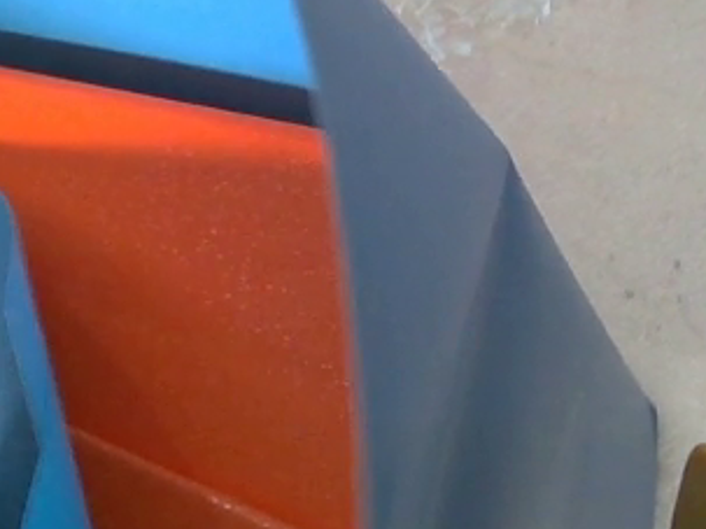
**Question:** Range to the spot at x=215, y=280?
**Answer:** 10.1 cm

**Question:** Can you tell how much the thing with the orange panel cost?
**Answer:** No, I can't tell its price from a photo.

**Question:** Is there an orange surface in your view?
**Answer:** Yes, there is.

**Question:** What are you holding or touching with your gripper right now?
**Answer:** I can't clearly make out my gripper in this view, so I can't tell whether it's holding or touching anything.

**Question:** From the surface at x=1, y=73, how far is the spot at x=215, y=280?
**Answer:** 4.6 cm

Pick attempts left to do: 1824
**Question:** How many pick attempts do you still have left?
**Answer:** 1824 pick attempts

